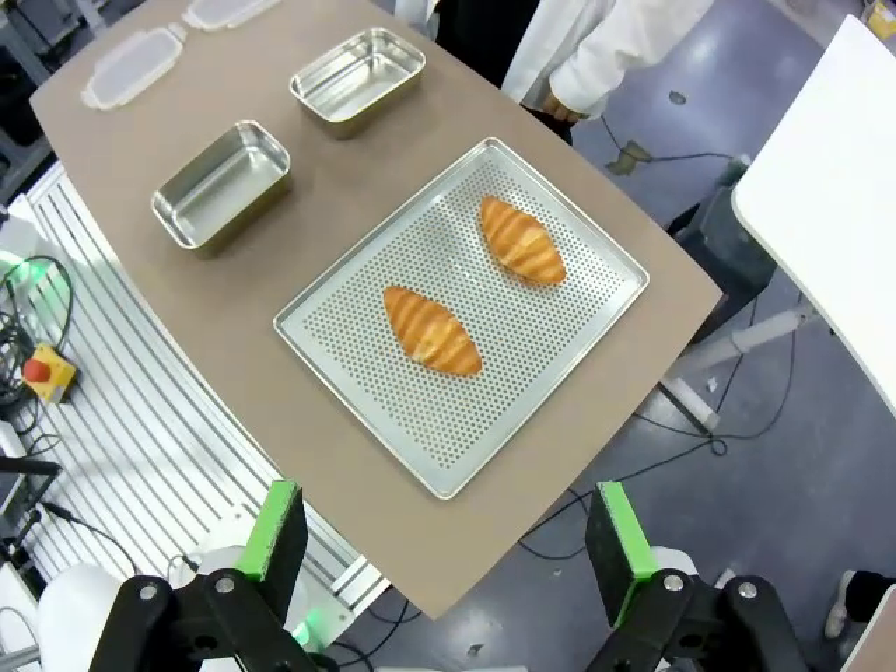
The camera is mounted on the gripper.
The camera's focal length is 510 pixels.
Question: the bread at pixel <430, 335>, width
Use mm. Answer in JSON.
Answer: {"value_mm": 68}

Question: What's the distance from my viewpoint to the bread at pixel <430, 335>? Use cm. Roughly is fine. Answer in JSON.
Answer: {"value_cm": 58}

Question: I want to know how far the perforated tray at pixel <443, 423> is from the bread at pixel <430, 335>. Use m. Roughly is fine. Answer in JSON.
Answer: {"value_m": 0.11}

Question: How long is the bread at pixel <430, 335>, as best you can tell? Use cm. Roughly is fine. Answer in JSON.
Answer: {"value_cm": 14}

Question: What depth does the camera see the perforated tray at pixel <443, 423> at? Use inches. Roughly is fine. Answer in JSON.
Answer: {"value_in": 24}

